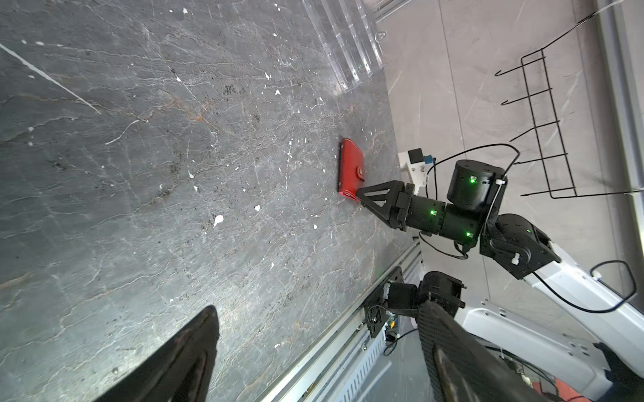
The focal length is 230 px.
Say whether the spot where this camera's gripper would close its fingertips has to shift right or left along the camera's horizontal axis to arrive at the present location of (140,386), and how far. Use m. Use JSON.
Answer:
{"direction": "left", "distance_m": 0.043}

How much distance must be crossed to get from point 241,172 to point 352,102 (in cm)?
35.0

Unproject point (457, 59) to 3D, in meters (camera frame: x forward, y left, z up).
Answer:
(0.663, -0.400, 0.361)

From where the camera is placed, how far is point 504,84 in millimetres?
600

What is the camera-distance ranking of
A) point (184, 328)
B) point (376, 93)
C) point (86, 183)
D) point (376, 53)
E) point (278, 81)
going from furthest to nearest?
point (376, 93) > point (376, 53) > point (278, 81) > point (86, 183) > point (184, 328)

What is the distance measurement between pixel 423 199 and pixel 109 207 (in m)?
0.41

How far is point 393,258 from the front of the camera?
1.939 feet

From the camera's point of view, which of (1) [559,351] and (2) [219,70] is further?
(1) [559,351]

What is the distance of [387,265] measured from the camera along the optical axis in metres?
0.56

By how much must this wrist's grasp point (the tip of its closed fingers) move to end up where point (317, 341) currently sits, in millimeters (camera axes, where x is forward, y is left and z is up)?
(244, 6, -161)

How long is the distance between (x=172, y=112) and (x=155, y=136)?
30 mm

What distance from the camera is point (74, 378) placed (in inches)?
6.03

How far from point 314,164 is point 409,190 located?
0.566ft

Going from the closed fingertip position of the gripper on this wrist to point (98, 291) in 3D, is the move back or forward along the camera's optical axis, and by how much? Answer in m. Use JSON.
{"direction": "forward", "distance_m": 0.073}

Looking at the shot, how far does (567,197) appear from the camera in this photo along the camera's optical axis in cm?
54.8

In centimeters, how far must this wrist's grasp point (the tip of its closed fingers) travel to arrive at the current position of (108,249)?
18.3

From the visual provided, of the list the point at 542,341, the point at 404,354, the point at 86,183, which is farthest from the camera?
the point at 404,354

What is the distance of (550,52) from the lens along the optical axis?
1.772 feet

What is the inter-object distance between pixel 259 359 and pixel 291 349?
0.05 metres

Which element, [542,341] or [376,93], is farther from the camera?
[376,93]

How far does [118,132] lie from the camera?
0.19 meters

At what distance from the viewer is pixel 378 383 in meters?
0.45

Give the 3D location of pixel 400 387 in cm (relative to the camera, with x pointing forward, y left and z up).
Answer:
(51.7, -18.2, -42.3)

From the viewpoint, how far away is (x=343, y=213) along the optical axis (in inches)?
17.15

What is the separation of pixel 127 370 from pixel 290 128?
0.989ft

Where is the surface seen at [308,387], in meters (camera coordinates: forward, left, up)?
(0.309, 0.019, -0.253)

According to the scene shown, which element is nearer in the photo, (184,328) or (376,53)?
(184,328)
